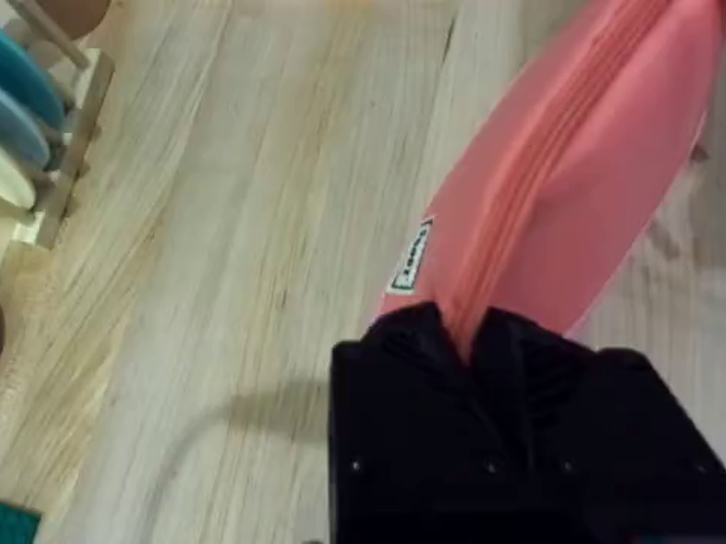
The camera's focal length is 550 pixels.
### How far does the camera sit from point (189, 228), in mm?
Looks like 302 mm.

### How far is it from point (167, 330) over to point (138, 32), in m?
It's about 0.198 m.

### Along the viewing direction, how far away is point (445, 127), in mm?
About 304 mm from the camera.

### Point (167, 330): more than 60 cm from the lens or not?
no

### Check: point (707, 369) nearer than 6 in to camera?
no

